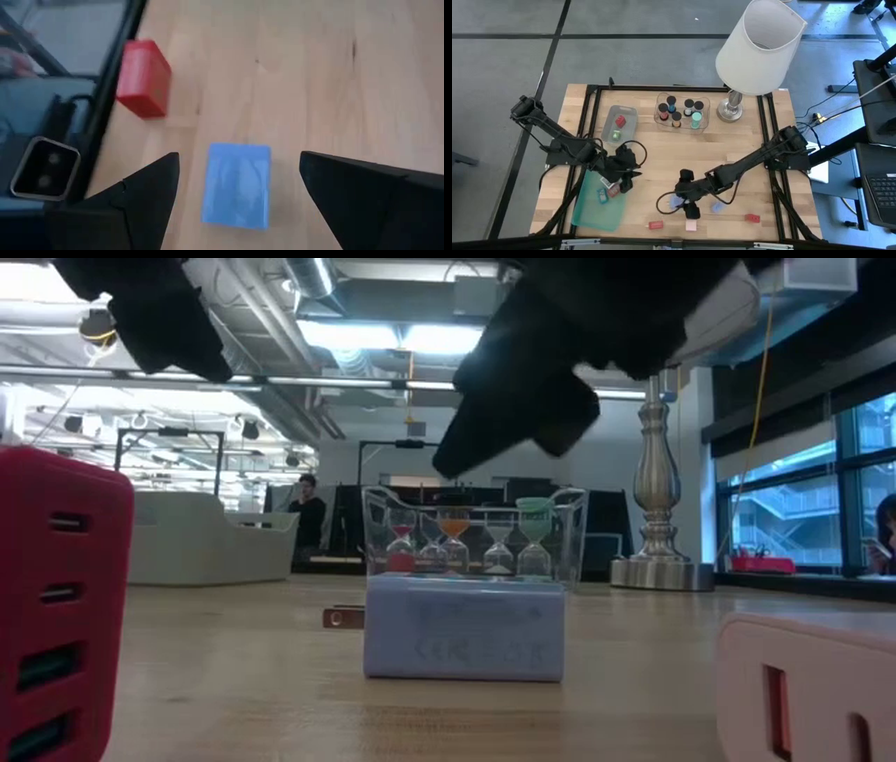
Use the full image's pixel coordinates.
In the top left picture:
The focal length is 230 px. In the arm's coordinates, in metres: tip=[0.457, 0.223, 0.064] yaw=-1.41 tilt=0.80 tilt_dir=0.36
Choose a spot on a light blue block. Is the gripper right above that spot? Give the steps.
Light blue block: at (236, 184)
Where the gripper would land: (251, 179)
Offset right in the image ≈ -0.011 m
Offset up in the image ≈ -0.002 m
Image right, in the arm's axes = (cos(yaw), sin(yaw)) = (cos(-1.41), sin(-1.41)) = (0.160, -0.987)
Image up, in the arm's axes = (-sin(yaw), cos(yaw)) = (0.987, 0.160)
Move = offset right × image right + offset up × image up = -0.011 × (0.160, -0.987) + (-0.002) × (0.987, 0.160) = (-0.004, 0.011) m
Goal = tip + move = (0.457, 0.223) + (-0.004, 0.011) = (0.453, 0.234) m
Length of the move = √((-0.004)² + 0.011²) = 0.012 m
Lined up (within 0.02 m)? 0.012 < 0.02, so yes
